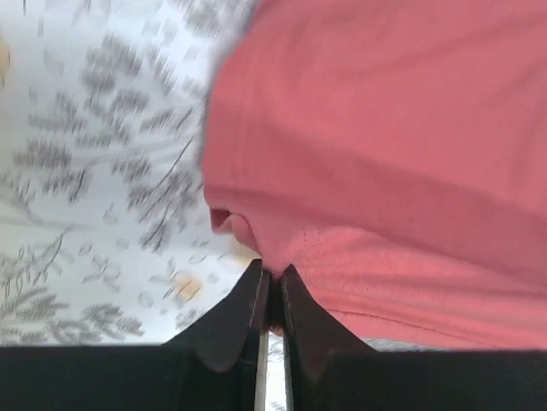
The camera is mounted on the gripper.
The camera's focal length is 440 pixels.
Query: Say which is nearer to the lens: the spot at pixel <429, 74> or the spot at pixel <52, 107>.
Result: the spot at pixel <52, 107>
Query: How far does the camera sit from the spot at pixel <249, 26>?
Result: about 21.7 cm
Query: camera to the spot at pixel <118, 142> distance pls
Result: about 21.5 cm
